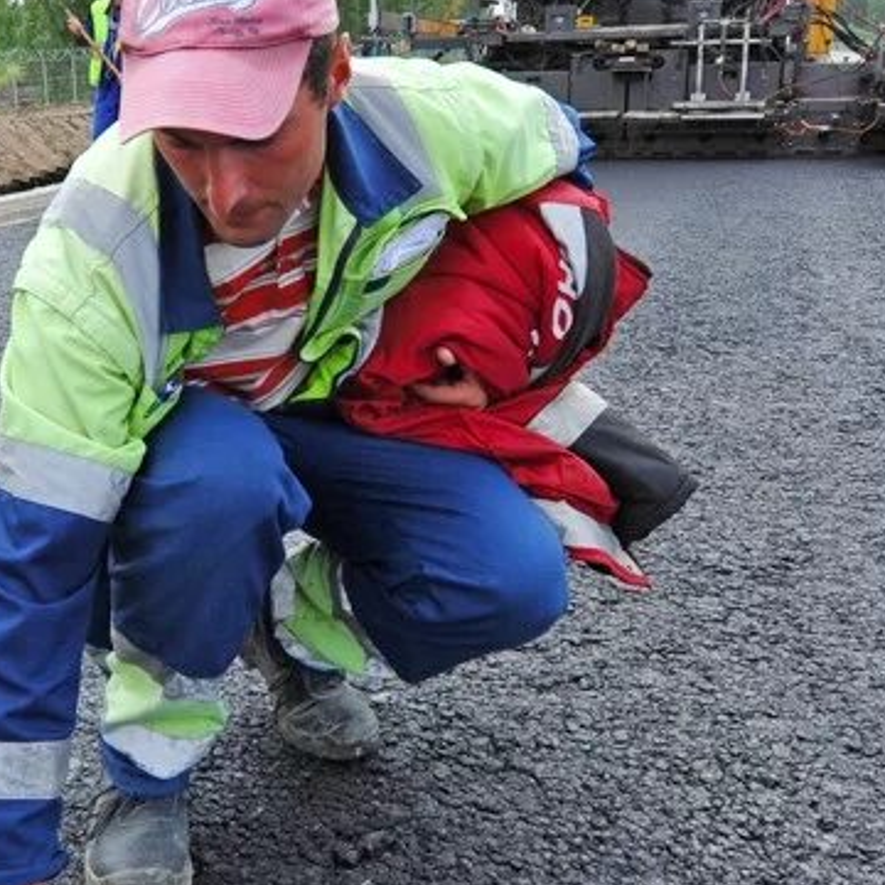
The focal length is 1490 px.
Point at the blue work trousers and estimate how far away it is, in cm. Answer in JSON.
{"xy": [352, 502], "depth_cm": 155.7}
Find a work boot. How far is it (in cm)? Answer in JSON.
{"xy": [313, 704], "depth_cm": 165.1}
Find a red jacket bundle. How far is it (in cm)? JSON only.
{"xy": [527, 367], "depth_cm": 155.6}
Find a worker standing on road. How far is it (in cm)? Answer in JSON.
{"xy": [217, 441], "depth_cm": 135.2}
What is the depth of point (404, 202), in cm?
138.2
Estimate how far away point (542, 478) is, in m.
1.550
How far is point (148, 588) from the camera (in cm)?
135.5
